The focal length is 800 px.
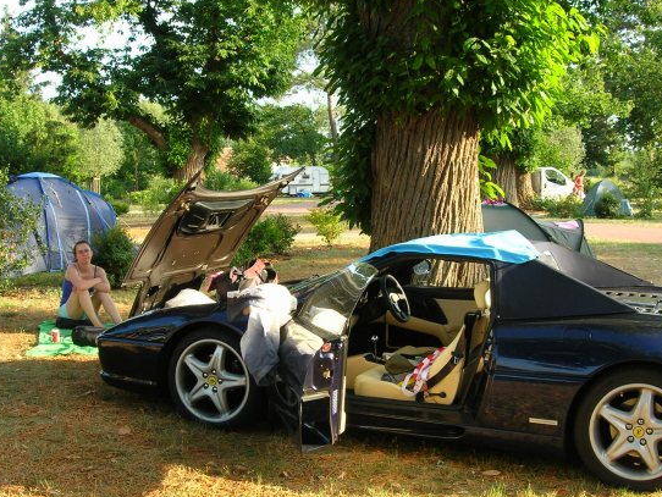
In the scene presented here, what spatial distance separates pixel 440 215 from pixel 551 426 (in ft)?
12.0

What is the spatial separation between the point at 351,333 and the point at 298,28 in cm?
2146

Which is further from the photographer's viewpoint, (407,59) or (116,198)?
(116,198)

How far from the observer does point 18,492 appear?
4.34 metres

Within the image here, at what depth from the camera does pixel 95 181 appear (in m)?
49.3

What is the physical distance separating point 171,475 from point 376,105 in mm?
4279

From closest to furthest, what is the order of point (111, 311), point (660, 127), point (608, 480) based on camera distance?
point (608, 480) < point (111, 311) < point (660, 127)

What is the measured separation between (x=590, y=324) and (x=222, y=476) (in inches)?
88.2

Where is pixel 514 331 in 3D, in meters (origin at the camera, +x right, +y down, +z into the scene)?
(1.04, 0.47, 4.46)

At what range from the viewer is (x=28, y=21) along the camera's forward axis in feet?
82.9

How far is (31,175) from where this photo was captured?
49.3 feet

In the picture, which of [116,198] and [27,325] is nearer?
[27,325]

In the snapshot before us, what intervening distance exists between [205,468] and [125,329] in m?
1.48

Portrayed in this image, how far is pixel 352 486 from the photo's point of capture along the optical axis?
14.4 ft

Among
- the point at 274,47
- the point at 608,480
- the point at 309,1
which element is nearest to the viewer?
the point at 608,480

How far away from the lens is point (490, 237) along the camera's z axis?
498 centimetres

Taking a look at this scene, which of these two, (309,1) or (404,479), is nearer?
(404,479)

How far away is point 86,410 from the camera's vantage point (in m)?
5.82

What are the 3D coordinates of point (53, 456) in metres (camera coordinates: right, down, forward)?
(-1.68, 1.26, 4.91)

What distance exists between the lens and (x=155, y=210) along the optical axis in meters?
33.8

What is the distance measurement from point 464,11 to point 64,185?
33.8ft

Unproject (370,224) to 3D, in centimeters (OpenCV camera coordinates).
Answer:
(43, -26, 861)

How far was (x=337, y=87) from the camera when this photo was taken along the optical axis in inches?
314
